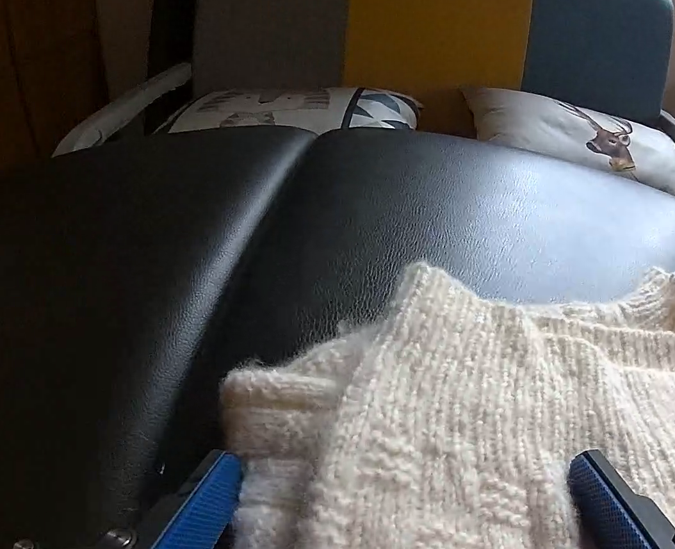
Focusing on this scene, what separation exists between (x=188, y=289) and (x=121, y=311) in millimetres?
43

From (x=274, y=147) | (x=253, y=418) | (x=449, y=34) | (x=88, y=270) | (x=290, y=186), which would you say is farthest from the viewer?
(x=449, y=34)

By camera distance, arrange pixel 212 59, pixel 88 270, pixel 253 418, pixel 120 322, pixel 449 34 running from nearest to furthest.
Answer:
1. pixel 253 418
2. pixel 120 322
3. pixel 88 270
4. pixel 449 34
5. pixel 212 59

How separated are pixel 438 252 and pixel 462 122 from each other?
687 millimetres

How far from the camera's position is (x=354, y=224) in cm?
24.6

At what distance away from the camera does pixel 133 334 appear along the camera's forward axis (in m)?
0.19

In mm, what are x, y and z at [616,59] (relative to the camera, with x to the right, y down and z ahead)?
(587, -525, 625)

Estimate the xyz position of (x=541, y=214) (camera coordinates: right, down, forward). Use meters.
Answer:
(0.145, -0.048, 0.256)

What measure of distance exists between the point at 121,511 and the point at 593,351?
0.662ft

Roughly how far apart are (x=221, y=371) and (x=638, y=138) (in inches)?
32.35

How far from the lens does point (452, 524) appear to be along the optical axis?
0.08m

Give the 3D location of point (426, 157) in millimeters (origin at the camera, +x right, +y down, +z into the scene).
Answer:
(71, -100, 317)

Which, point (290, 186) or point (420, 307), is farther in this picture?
point (290, 186)

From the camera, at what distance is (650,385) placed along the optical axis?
0.12 metres

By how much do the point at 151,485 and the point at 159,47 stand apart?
3.566 feet

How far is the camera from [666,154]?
0.56 metres

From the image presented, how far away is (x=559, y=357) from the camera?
0.415ft

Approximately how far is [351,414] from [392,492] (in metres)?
0.03

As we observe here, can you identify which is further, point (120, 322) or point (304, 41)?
point (304, 41)

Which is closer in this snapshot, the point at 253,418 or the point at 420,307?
the point at 253,418

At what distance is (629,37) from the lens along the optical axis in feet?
1.93

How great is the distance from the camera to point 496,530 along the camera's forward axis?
0.264ft

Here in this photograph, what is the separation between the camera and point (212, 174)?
1.019 ft
